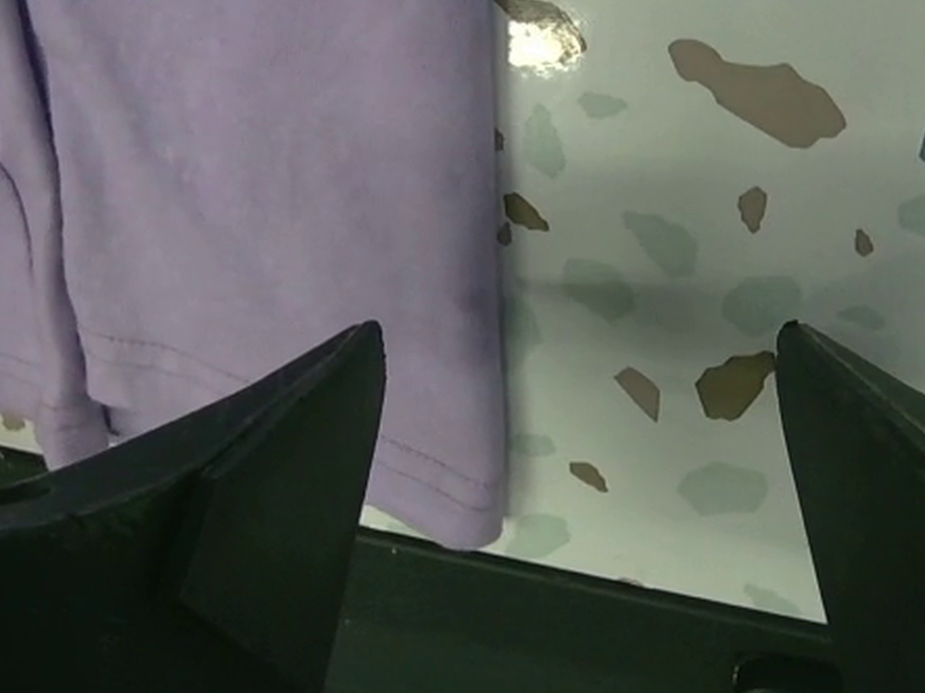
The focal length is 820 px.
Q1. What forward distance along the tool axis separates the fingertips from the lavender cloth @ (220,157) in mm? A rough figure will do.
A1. 45

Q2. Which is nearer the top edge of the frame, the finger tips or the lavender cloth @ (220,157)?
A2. the lavender cloth @ (220,157)

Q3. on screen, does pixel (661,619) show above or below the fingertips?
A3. below

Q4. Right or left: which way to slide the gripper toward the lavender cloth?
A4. left

